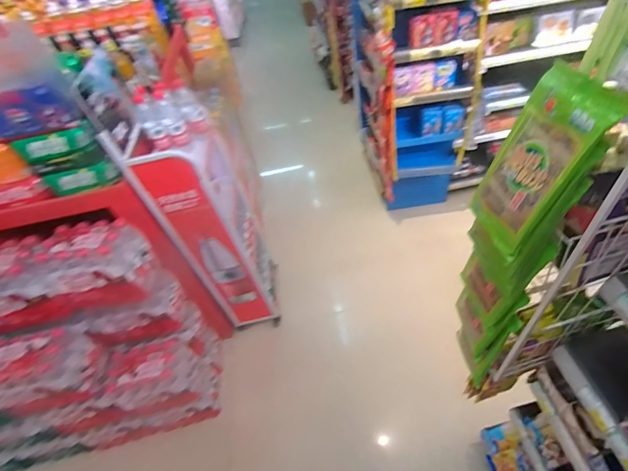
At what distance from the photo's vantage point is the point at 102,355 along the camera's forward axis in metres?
1.295

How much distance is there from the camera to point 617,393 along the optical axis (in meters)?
0.623

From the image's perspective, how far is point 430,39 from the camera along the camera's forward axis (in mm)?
1383

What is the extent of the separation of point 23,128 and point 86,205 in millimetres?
263

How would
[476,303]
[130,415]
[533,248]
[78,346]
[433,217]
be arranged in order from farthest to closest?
1. [433,217]
2. [130,415]
3. [78,346]
4. [476,303]
5. [533,248]

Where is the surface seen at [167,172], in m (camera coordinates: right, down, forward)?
(-0.439, -0.194, 1.164)

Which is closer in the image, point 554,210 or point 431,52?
point 554,210

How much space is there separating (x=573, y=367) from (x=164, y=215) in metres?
1.256

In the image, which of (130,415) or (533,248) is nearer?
(533,248)

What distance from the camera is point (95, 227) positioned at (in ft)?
3.849

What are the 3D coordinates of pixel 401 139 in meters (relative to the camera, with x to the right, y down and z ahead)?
(0.426, -0.458, 1.662)

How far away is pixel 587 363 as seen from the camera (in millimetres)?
724

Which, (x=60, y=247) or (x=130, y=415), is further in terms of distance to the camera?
(x=130, y=415)

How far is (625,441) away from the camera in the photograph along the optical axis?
0.594m

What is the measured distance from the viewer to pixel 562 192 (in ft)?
1.402

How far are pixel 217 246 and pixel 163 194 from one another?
0.260 meters

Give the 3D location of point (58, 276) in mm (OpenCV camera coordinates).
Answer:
(-728, 119, 1135)

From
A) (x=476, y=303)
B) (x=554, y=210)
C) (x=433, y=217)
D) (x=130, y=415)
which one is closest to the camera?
(x=554, y=210)

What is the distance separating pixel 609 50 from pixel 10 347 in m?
1.584

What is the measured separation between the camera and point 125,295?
1.258 metres

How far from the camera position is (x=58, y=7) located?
1.748m

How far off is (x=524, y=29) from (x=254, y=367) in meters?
2.092

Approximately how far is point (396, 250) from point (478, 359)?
1.275m
